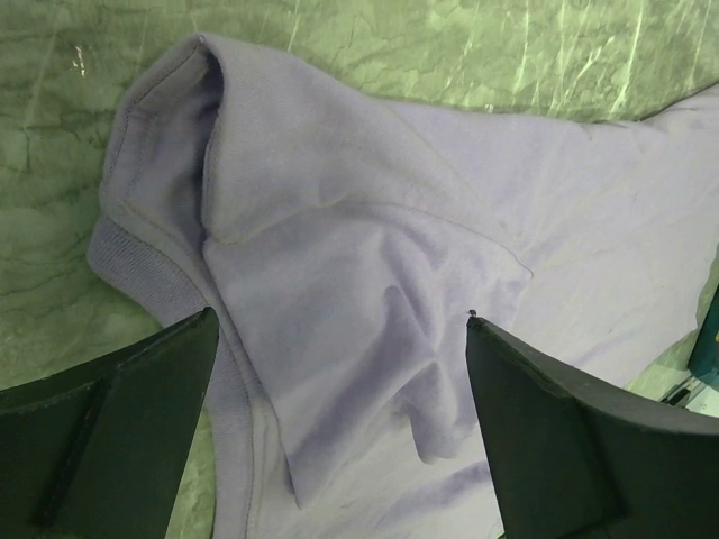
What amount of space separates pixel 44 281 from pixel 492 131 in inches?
8.37

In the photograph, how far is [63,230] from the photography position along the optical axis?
5.49 inches

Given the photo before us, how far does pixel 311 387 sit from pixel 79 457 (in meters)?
0.152

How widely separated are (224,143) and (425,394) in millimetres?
158

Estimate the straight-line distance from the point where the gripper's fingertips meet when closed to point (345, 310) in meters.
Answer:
0.073

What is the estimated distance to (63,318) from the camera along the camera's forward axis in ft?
0.485

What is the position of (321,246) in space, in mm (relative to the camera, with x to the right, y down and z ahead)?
(-16, -12, 200)

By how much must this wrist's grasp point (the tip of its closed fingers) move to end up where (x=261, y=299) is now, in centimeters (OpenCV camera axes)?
(-3.6, -0.6, 4.1)

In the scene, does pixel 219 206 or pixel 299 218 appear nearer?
pixel 219 206

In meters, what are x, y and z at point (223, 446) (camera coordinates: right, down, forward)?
(-0.063, 0.082, 0.206)

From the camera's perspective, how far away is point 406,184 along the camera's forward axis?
0.634ft

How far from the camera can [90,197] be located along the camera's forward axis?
0.141 meters

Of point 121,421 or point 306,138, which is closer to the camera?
point 121,421

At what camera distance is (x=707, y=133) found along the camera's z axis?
0.417 meters

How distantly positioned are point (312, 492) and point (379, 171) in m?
0.165

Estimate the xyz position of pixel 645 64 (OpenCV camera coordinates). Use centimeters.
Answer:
(20.9, -15.1, 31.6)

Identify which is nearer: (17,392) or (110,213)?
(17,392)

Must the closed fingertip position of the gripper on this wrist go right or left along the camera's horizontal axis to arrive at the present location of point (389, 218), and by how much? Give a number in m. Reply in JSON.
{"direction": "right", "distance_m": 0.021}

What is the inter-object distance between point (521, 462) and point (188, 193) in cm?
13.0

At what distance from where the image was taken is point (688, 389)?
746mm

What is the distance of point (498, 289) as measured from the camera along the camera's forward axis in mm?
269

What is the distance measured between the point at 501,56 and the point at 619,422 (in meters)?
0.214

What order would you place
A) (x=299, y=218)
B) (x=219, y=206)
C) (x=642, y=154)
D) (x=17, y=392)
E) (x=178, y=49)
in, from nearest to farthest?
(x=17, y=392) < (x=178, y=49) < (x=219, y=206) < (x=299, y=218) < (x=642, y=154)

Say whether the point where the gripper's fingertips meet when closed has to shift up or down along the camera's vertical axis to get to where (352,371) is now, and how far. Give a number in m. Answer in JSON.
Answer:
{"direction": "down", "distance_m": 0.034}

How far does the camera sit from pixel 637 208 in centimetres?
38.3

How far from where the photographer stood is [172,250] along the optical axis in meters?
0.156

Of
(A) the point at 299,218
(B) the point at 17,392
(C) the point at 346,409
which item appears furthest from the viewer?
(C) the point at 346,409
